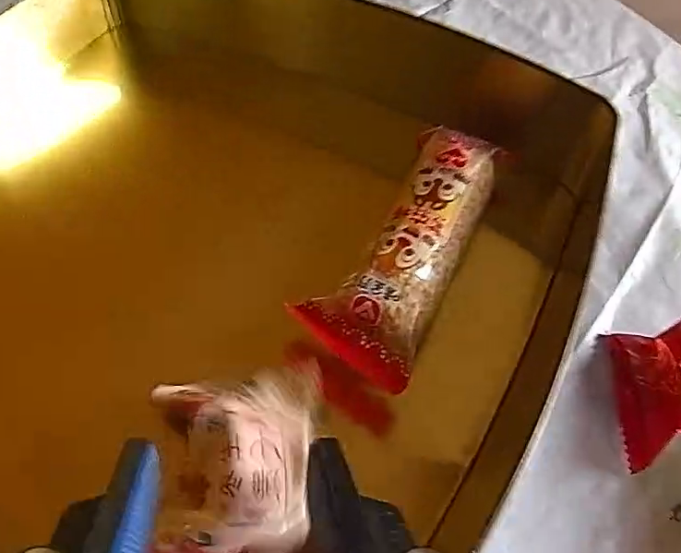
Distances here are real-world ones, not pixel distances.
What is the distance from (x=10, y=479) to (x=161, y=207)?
0.12 m

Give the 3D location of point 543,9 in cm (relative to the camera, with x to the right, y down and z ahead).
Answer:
(13.7, -16.8, 32.0)

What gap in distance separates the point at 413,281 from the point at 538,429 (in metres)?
0.07

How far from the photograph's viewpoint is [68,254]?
20.6cm

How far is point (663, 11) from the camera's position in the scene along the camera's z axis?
100.0 centimetres

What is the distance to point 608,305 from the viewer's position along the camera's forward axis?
20.7cm

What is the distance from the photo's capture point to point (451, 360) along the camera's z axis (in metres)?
0.19

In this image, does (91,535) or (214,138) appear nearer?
(91,535)

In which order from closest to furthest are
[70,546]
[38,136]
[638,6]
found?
[70,546]
[38,136]
[638,6]

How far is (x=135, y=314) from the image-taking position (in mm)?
194

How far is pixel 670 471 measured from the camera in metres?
0.17

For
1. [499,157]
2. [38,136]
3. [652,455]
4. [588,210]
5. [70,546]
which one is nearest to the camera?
[70,546]

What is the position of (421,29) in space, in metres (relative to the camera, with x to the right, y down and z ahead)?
(0.037, -0.101, 0.218)

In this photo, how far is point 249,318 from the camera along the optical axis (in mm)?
196

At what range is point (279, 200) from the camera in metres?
0.22

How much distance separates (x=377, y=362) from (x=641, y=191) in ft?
0.54

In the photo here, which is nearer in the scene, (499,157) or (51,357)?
(51,357)

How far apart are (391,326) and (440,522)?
2.44 inches

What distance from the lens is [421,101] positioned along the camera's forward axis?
245 mm

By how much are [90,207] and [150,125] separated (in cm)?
5.2

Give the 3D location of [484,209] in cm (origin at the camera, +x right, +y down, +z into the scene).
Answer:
(5.9, -2.7, 22.6)

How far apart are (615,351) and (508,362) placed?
4.4cm

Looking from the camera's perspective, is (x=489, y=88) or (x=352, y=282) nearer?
(x=352, y=282)
